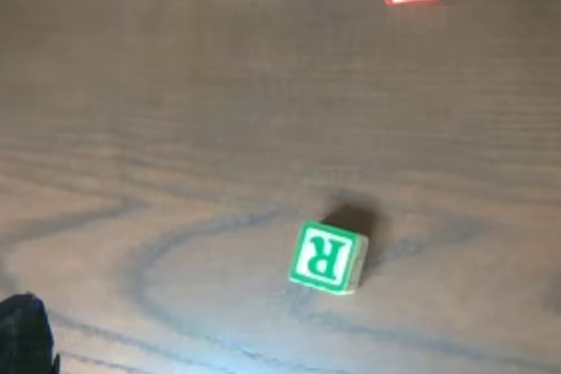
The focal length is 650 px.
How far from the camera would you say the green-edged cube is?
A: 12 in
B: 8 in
A
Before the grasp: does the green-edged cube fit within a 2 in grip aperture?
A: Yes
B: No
A
